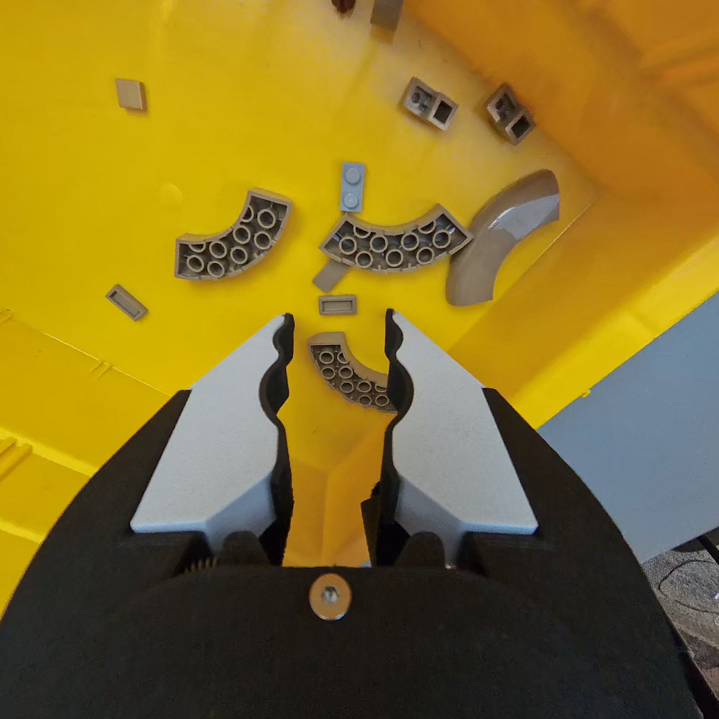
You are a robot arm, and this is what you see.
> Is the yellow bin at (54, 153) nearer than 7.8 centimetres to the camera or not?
No
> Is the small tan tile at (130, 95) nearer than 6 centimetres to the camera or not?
No
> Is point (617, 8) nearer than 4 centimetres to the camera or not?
No
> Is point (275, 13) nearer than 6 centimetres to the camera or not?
No
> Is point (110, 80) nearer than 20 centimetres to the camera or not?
Yes
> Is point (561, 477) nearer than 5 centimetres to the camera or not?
No
